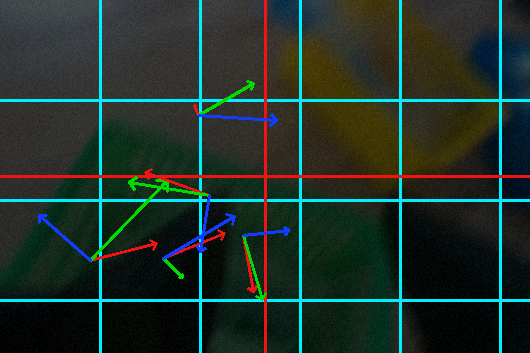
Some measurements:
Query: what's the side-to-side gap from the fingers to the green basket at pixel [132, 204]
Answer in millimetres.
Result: 77mm to the left
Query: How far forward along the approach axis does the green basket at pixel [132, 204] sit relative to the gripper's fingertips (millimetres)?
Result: 76mm
